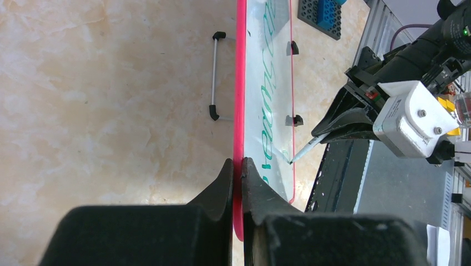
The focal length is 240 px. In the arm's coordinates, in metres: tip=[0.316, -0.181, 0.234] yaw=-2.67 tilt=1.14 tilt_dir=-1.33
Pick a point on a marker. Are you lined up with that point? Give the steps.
Marker: at (317, 138)
Where the gripper would land if it went straight down: (171, 176)
Offset right in the image ≈ 0.179 m
Offset up in the image ≈ 0.052 m
Image right, in the arm's axes = (cos(yaw), sin(yaw)) = (cos(-2.67), sin(-2.67)) = (-0.891, -0.454)
Image up, in the arm's axes = (-sin(yaw), cos(yaw)) = (0.454, -0.891)
Move = offset right × image right + offset up × image up = 0.179 × (-0.891, -0.454) + 0.052 × (0.454, -0.891) = (-0.136, -0.128) m
Goal = tip + move = (0.316, -0.181) + (-0.136, -0.128) = (0.180, -0.309) m
Length of the move = √((-0.136)² + (-0.128)²) = 0.187 m
Lined up (within 0.02 m)? 0.187 ≥ 0.02, so no
